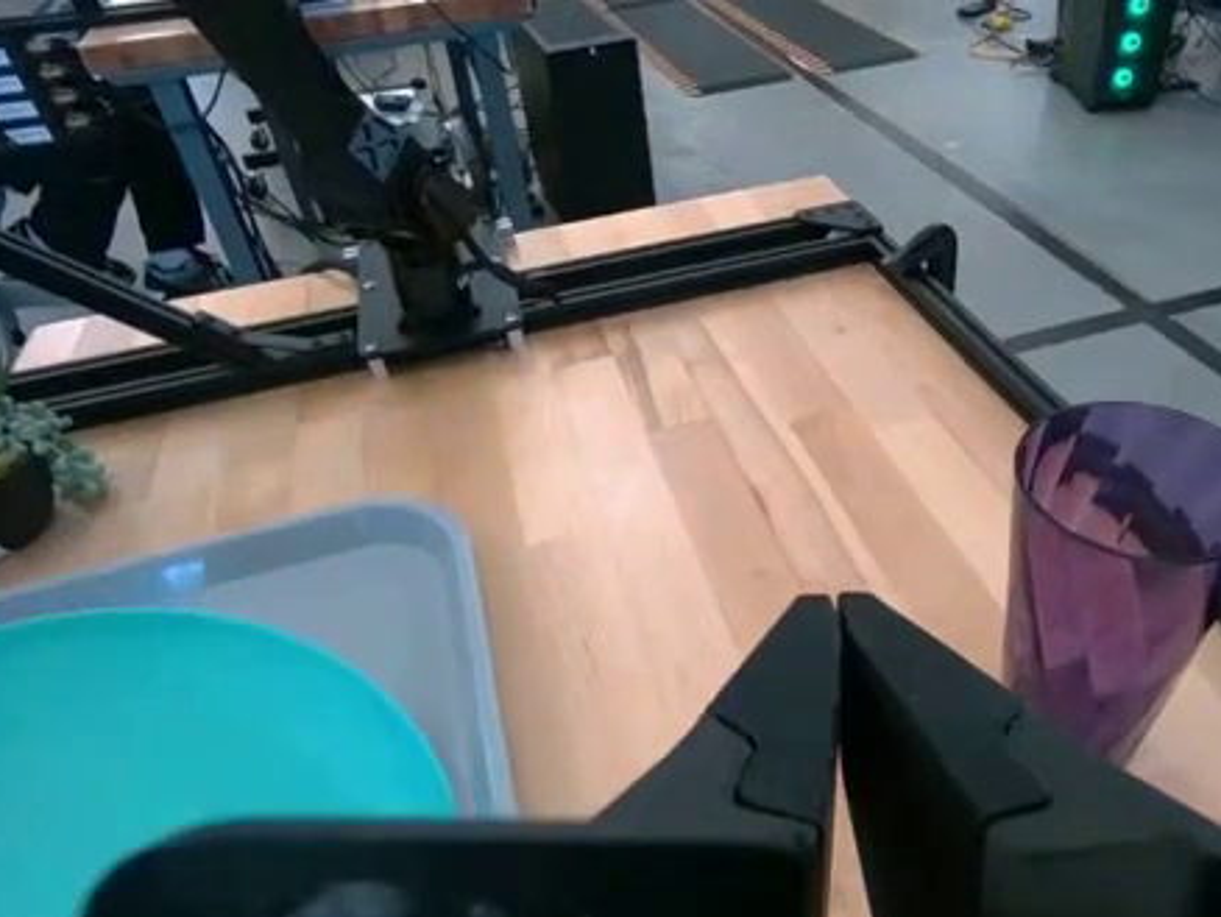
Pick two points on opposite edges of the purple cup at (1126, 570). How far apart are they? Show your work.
Physical size ≈ 8.2 cm
Endpoints: (1015, 501), (1209, 623)
Size in the image = √((1209 - 1015)² + (623 - 501)²) = 229 px
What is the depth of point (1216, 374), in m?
2.102
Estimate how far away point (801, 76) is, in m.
3.928
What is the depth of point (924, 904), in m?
0.071
